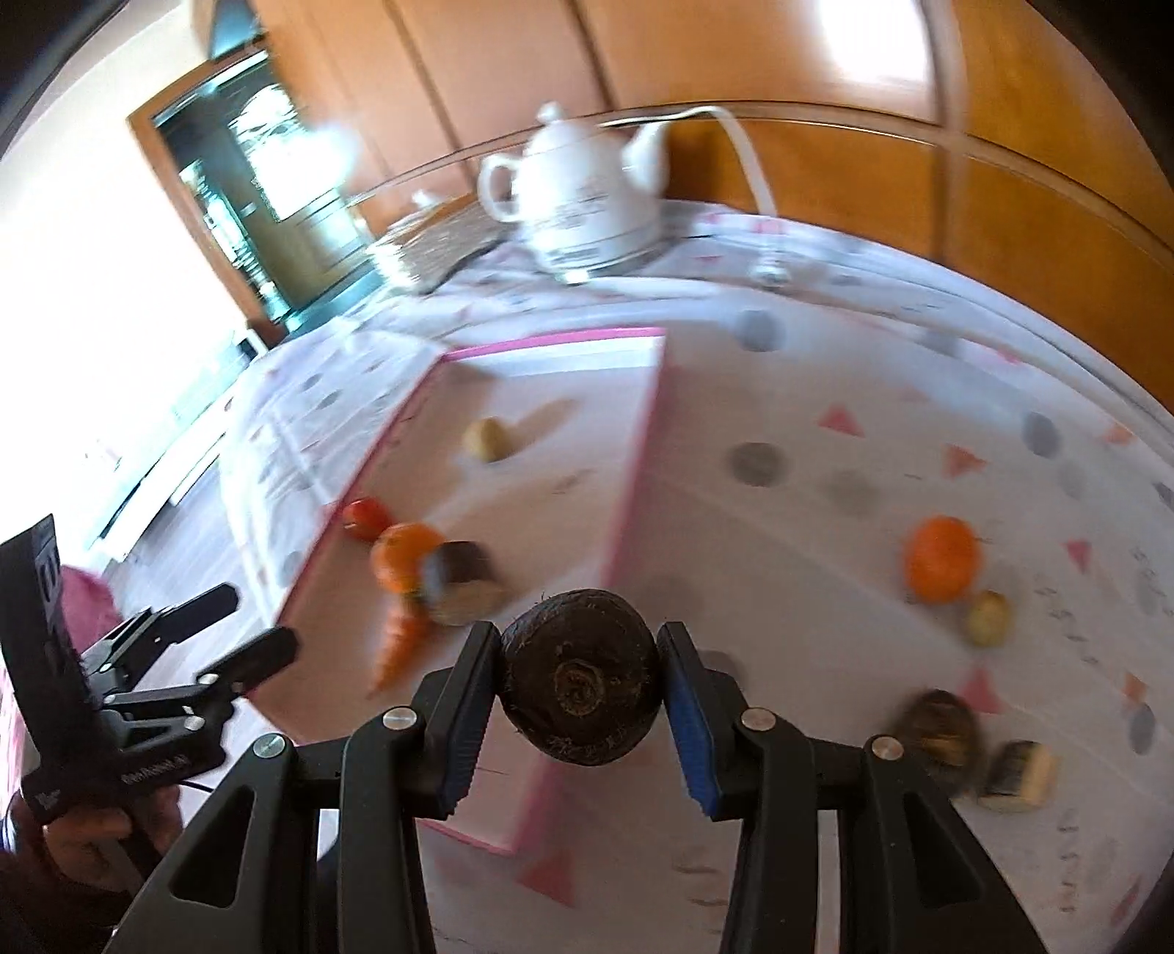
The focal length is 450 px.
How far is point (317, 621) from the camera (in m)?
0.245
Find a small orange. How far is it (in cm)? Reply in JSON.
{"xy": [943, 558], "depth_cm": 14.2}
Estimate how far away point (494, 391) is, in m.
0.332
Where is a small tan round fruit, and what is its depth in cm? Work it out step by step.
Location: (486, 439)
Endpoints: (465, 448), (508, 433)
Size in pixels = √((508 − 465)² + (448 − 433)²) = 46 px
Actual size ≈ 2.9 cm
Distance = focal length × actual size / size in pixels = 450 × 2.9 / 46 = 28.4 cm
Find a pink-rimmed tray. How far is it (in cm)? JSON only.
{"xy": [548, 511], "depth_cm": 24.5}
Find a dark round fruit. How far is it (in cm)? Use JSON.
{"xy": [577, 667], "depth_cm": 10.0}
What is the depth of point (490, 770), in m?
0.168
